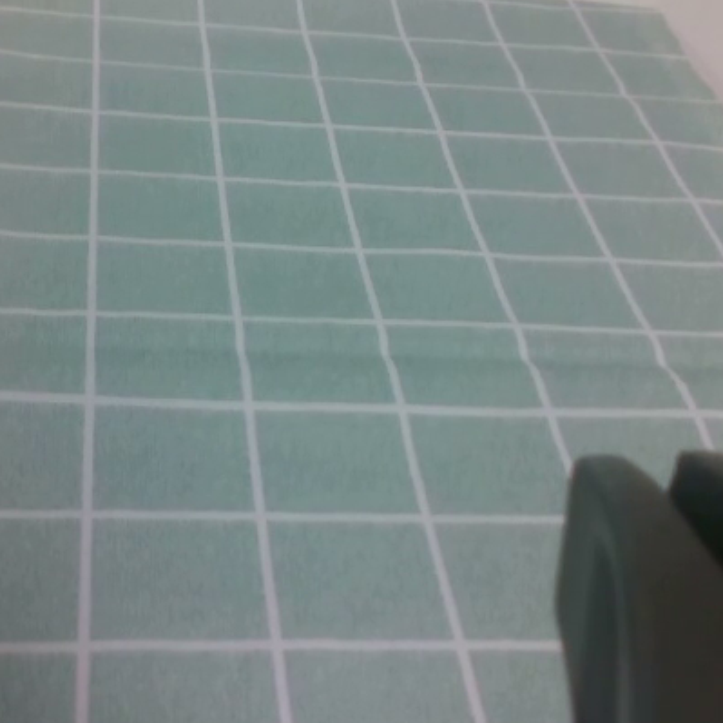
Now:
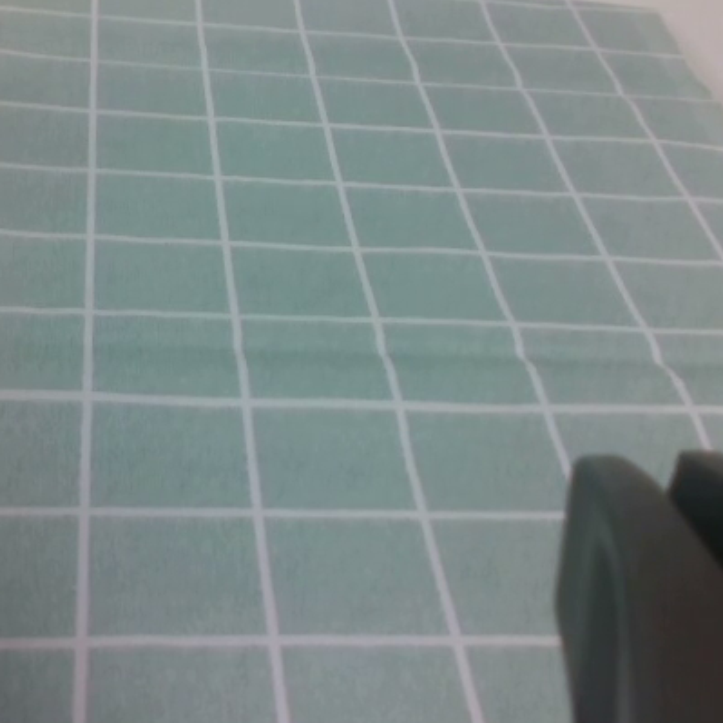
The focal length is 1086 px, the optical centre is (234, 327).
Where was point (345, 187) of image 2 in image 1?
[348, 188]
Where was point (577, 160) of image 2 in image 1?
[580, 161]
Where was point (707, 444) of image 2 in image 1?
[710, 446]
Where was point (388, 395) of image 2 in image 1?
[391, 399]
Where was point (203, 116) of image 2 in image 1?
[206, 117]
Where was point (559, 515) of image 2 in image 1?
[561, 519]
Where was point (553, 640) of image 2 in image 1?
[556, 645]
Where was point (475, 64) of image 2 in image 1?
[478, 65]
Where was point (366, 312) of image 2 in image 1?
[370, 314]
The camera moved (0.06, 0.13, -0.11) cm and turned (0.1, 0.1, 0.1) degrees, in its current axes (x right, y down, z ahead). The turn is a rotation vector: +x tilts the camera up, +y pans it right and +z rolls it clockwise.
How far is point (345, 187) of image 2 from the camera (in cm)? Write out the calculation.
Match in image 1: (348, 188)
Lens distortion: small
With the camera's turn undone = (348, 188) rotated by (-0.1, -0.1, -0.1) degrees = (346, 190)
Disparity in y = 190 - 187 = 3 px, too small to triangulate
Depth by eye ≈ 50.2 cm
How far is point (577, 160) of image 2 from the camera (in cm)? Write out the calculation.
Match in image 1: (580, 161)
Lens distortion: small
With the camera's turn undone = (580, 161) rotated by (-0.1, -0.1, -0.1) degrees = (578, 162)
Disparity in y = 162 - 160 = 2 px, too small to triangulate
Depth by eye ≈ 55.7 cm
